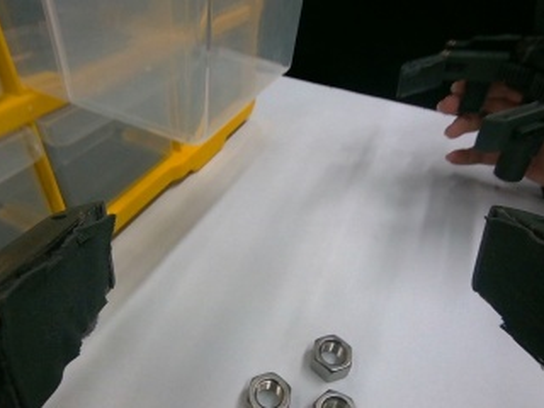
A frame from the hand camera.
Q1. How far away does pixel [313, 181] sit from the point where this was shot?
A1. Approximately 344 millimetres.

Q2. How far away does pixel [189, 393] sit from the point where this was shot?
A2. Approximately 189 millimetres.

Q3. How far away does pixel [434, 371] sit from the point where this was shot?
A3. Approximately 214 millimetres.

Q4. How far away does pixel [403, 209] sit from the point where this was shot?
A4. Approximately 324 millimetres.

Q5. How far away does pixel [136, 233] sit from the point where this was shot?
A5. Approximately 269 millimetres.

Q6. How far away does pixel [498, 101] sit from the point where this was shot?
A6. Approximately 303 millimetres.

